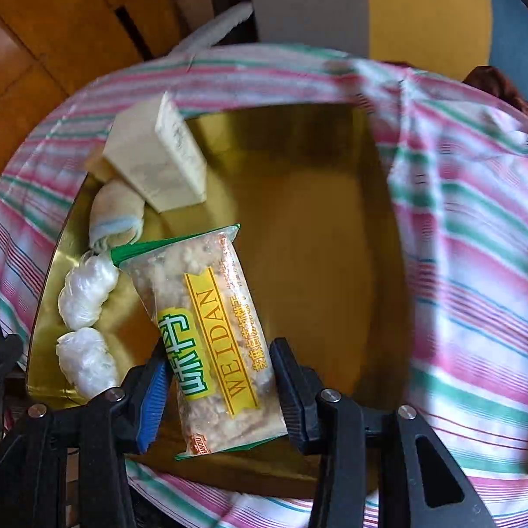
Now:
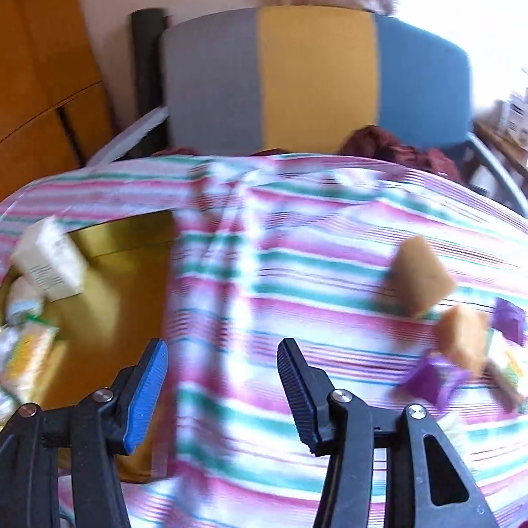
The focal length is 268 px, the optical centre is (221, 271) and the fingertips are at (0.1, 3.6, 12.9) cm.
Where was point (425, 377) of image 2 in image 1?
out of view
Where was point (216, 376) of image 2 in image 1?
[423, 335]
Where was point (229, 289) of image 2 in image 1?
[428, 221]
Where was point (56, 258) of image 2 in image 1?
[178, 151]
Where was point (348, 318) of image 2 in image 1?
[520, 282]
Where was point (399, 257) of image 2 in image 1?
out of view
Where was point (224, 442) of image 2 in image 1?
[427, 419]
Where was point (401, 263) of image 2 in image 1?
out of view
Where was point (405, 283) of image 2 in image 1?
out of view
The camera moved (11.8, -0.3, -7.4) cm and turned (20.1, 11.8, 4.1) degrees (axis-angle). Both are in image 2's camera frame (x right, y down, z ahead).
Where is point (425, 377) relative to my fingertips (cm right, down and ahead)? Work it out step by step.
Same point in image 1: out of view, so can't triangulate
Estimated depth ≈ 16.7 cm
Right of the camera ≈ 17.6 cm
Down from the camera ≈ 9.1 cm
Offset = (right, down, depth) - fingertips = (17.6, 9.1, 16.7) - (0.1, 3.6, 12.9) = (17.5, 5.5, 3.8) cm
Is that point where the fingertips would close? no
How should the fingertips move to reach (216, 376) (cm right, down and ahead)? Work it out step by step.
Same point in image 1: (423, 335)
Lens distortion: too large to triangulate
Estimated depth ≈ 21.9 cm
Right of the camera ≈ -0.4 cm
Down from the camera ≈ 9.1 cm
Offset = (right, down, depth) - fingertips = (-0.4, 9.1, 21.9) - (0.1, 3.6, 12.9) = (-0.5, 5.5, 9.0) cm
Is that point where the fingertips would close? no
